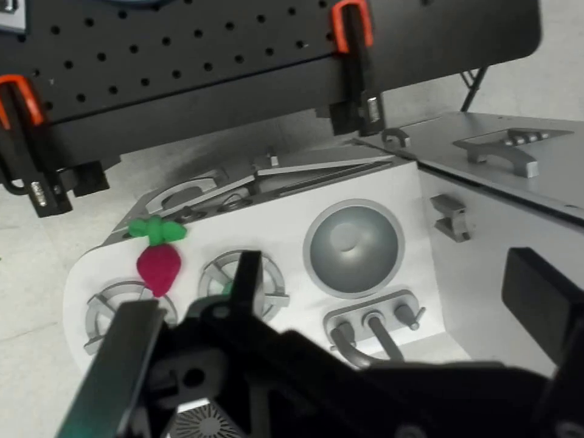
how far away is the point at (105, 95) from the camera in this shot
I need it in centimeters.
It's roughly 35.4 cm from the lens.

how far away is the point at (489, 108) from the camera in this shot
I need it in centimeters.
It's roughly 106.2 cm from the lens.

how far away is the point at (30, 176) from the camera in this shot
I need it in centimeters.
It's roughly 34.1 cm from the lens.

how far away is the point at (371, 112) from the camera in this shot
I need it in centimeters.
It's roughly 34.7 cm from the lens.

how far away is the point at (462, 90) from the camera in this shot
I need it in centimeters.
It's roughly 103.0 cm from the lens.

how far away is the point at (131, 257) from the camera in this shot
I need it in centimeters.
It's roughly 65.8 cm from the lens.

